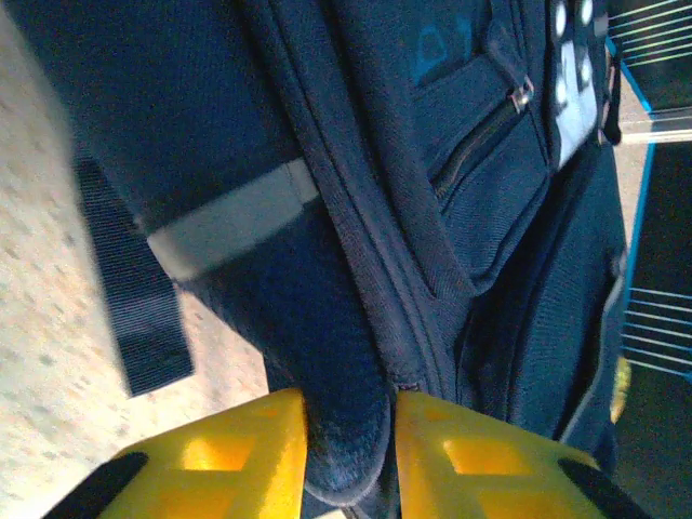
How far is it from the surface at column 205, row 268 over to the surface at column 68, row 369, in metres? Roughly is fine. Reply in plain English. roughly 0.10 meters
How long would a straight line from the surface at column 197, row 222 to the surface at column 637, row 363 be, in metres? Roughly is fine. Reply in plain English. That's roughly 0.75 meters.
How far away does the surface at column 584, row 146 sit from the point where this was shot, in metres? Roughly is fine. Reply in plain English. It's roughly 0.25 meters from the lens.
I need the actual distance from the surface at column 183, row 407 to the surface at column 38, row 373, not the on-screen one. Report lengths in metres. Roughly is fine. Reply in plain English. The distance is about 0.05 meters.
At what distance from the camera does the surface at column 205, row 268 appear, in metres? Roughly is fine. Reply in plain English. That's 0.08 meters.
